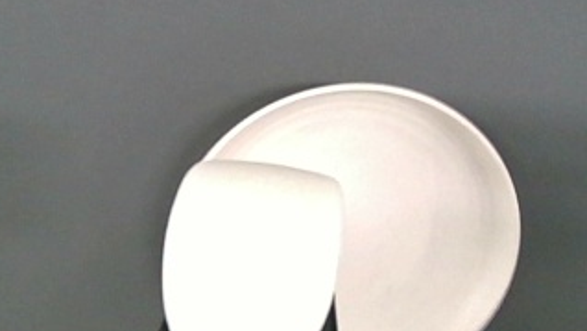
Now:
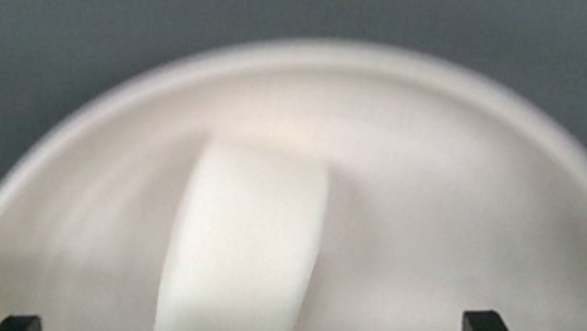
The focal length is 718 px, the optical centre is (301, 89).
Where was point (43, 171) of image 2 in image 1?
[225, 142]
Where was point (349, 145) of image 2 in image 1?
[366, 115]
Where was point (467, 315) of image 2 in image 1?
on the gripper
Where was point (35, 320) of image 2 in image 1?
on the gripper
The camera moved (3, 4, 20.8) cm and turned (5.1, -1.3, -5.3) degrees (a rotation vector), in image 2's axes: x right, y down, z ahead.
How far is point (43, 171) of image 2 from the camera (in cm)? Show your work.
Same point in image 1: (225, 142)
Lens distortion: small
With the camera's turn undone = (225, 142) rotated by (-5.1, 1.3, 5.3) degrees = (233, 200)
Shift in x = 233 - 43 = 190 px
Pixels from centre = 233 - 301 = -68 px
Depth = (focal length * move right - pixels from centre * move ahead) / shift = (718 * 3 - (-68) * 20.8) / 190 = (2154 - (-1414.4)) / 190 = 3568.4 / 190 = 18.8 cm
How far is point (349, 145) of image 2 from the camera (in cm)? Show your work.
Same point in image 1: (366, 115)
Lens distortion: small
With the camera's turn undone = (366, 115) rotated by (-5.1, 1.3, 5.3) degrees = (377, 186)
Shift in y = 186 - 145 = 41 px
Pixels from centre = 186 - 89 = 97 px
Depth = (focal length * move down - pixels from centre * move ahead) / shift = (718 * 4 - 97 * 20.8) / 41 = (2872 - 2017.6) / 41 = 854.4 / 41 = 20.8 cm
